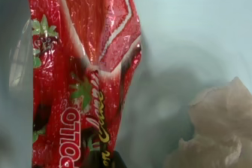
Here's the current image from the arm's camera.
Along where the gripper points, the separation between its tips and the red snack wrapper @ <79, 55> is 13 millimetres.
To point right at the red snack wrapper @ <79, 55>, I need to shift 9 millimetres left and 40 millimetres up.
